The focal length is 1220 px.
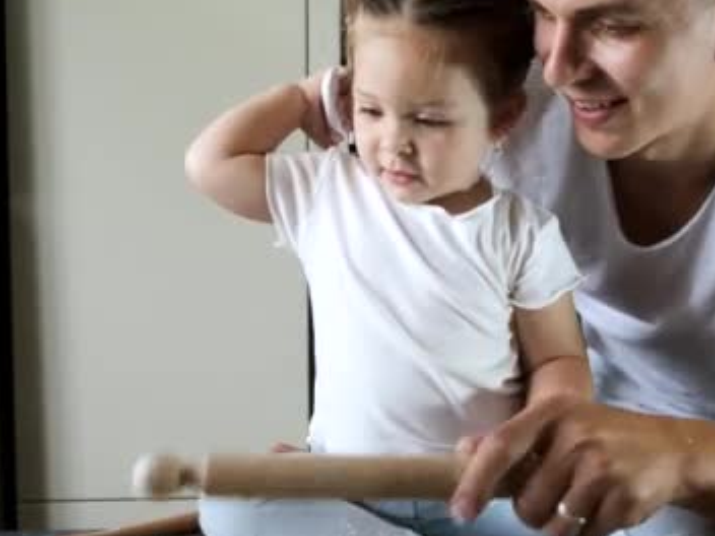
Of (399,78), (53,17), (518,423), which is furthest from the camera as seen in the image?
(53,17)

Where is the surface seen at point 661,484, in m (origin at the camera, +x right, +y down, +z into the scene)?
(0.22, 0.16, 0.87)

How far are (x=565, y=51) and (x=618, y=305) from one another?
1.20ft

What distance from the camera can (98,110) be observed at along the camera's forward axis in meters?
2.09

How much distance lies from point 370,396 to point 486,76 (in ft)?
1.13

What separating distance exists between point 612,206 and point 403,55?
0.28 meters

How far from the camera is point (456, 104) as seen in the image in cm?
115

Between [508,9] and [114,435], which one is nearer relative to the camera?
[508,9]

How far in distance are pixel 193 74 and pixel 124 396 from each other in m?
0.57

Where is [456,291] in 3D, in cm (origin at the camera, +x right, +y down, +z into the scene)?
(10, 2, 123)

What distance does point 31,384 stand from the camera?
2.11m

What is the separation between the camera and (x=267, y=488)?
0.77 meters

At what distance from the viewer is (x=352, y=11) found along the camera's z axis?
121 cm

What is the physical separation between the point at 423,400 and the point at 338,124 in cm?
31

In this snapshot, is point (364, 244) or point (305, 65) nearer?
point (364, 244)

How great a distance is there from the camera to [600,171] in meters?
1.24

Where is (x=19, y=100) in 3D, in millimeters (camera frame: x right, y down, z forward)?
(-574, -285, 2082)

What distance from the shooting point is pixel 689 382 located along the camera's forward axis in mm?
1301

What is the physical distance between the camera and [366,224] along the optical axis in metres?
1.28

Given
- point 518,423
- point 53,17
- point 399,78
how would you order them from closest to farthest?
1. point 518,423
2. point 399,78
3. point 53,17

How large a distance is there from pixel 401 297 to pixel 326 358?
0.38 feet

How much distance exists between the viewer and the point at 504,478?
81 centimetres

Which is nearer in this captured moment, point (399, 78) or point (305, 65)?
point (399, 78)
